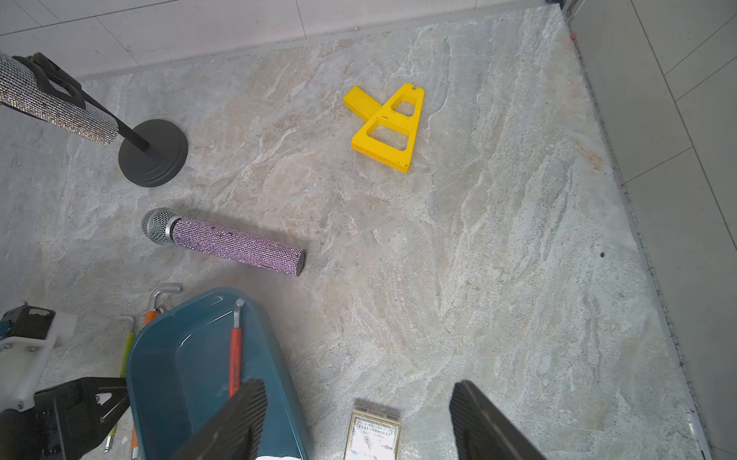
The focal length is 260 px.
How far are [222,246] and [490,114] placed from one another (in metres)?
0.456

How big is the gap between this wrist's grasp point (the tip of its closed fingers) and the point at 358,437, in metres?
0.281

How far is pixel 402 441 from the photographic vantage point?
32.4cm

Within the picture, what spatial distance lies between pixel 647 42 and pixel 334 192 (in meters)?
0.466

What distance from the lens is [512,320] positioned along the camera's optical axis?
340 mm

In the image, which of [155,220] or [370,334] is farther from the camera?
[155,220]

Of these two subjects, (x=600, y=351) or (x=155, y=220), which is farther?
(x=155, y=220)

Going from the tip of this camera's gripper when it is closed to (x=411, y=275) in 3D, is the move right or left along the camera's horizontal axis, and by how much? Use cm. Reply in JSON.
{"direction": "right", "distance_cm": 7.4}

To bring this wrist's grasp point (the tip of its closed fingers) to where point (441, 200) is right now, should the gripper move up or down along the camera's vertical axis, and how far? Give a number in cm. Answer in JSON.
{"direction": "up", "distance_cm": 11.1}

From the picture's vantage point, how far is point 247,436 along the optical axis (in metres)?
0.078

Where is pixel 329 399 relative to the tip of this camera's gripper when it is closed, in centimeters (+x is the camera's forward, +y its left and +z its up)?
(25.1, 4.1, -14.6)

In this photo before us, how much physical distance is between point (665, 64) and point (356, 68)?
0.431m

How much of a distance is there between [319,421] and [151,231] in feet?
1.193

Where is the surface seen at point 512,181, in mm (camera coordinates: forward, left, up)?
(379, -224, 84)

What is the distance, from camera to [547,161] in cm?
37.8

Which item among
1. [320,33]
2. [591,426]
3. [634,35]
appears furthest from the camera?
[320,33]

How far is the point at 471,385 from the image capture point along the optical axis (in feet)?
0.292

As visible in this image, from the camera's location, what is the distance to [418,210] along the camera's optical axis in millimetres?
395

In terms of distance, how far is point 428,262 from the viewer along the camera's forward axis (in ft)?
1.225

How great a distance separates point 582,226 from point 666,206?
99 mm

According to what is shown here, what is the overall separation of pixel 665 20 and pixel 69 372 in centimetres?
94.0

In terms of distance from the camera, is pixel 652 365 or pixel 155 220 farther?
pixel 155 220

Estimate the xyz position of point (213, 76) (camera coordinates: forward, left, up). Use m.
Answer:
(0.514, 0.291, 0.309)

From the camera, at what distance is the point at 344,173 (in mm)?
426

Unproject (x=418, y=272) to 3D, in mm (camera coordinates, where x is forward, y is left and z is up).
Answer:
(372, -84, -41)

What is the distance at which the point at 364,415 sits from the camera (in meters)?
0.322

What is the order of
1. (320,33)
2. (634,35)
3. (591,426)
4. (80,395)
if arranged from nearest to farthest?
(80,395), (591,426), (634,35), (320,33)
